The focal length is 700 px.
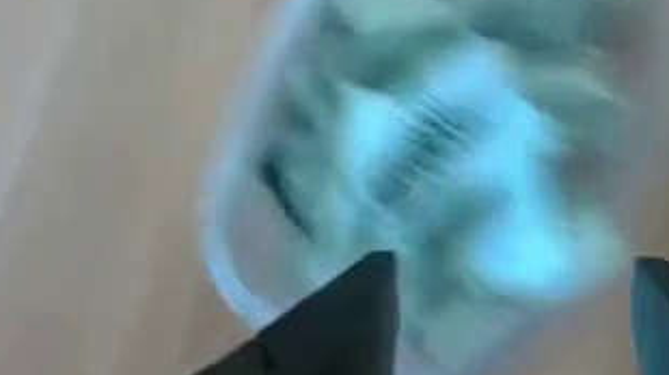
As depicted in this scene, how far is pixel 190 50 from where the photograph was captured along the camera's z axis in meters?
0.216

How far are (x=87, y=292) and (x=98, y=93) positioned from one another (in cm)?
5.8

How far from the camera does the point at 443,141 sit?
162 millimetres

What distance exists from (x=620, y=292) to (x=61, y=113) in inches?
6.97

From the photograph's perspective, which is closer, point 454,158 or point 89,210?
point 454,158

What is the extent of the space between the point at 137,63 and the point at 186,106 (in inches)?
0.74

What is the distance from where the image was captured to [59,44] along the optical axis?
0.218 metres

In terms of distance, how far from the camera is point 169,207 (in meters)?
0.218

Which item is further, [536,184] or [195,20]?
[195,20]

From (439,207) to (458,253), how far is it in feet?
0.041

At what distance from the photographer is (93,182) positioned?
0.720 feet

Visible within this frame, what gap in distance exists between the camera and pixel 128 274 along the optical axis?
220mm

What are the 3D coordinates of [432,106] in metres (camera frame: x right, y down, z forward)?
(0.023, -0.019, 0.164)

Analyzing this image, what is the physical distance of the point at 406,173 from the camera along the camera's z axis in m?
0.165

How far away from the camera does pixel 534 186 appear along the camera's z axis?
159 millimetres

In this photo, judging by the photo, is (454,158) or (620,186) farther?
(620,186)

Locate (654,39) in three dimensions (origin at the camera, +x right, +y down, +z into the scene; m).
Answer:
(0.101, -0.047, 0.207)

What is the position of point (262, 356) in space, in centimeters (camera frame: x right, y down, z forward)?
(-0.7, 1.7, 7.5)

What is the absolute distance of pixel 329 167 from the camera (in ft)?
0.573

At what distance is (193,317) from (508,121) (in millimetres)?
115
